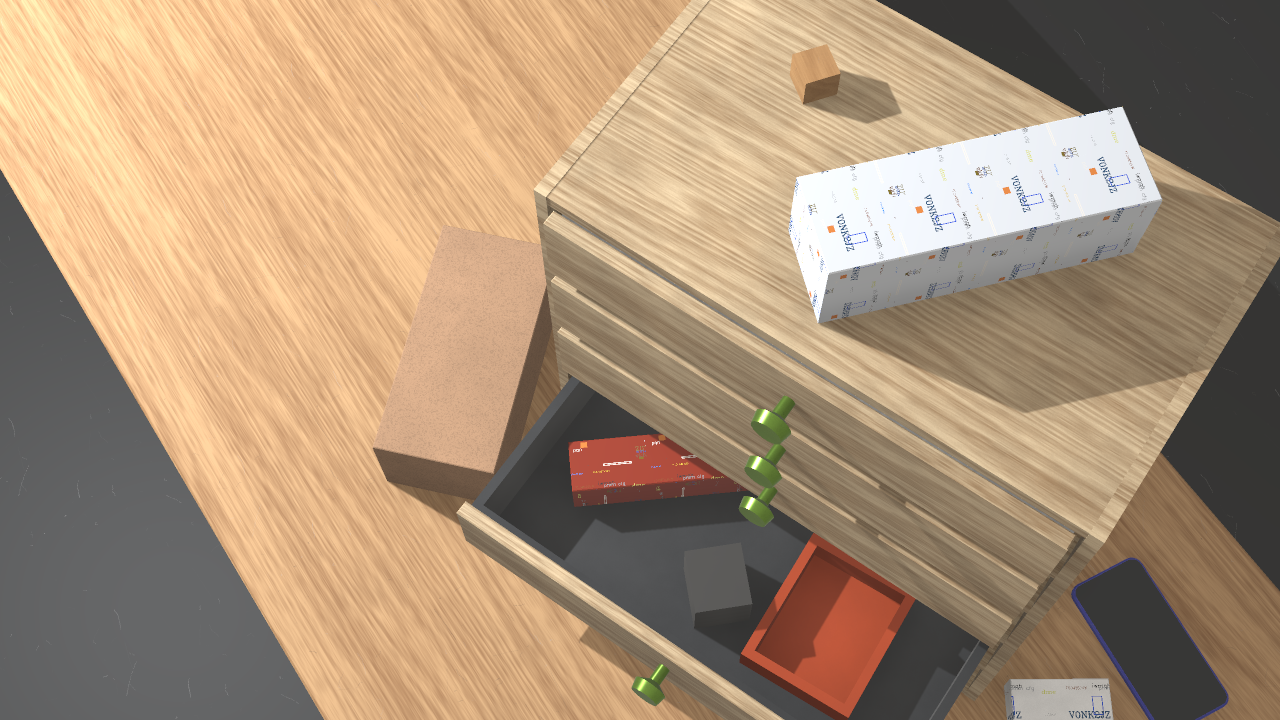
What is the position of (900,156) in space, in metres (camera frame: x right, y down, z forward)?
(0.163, -0.127, 1.017)

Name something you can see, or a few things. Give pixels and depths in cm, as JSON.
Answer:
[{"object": "tray", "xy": [827, 629], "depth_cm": 131.2}, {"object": "box", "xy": [467, 365], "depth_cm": 142.7}]

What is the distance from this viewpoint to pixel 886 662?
4.277 ft

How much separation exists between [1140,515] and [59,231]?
1.05 meters

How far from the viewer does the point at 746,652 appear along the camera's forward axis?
127.9cm

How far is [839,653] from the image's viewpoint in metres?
1.30

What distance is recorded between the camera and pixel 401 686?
1399 mm

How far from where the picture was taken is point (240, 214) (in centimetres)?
159.0

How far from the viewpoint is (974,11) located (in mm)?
2725

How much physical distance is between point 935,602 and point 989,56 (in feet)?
5.45

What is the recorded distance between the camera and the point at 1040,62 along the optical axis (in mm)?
2683

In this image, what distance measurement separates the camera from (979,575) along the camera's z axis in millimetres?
1120

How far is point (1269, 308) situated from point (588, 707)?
5.061 ft

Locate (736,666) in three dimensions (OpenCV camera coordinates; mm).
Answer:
(77, 245, 1303)

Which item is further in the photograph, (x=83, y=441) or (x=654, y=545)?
(x=83, y=441)

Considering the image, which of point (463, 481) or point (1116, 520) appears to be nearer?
point (1116, 520)

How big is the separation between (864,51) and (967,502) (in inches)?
12.80
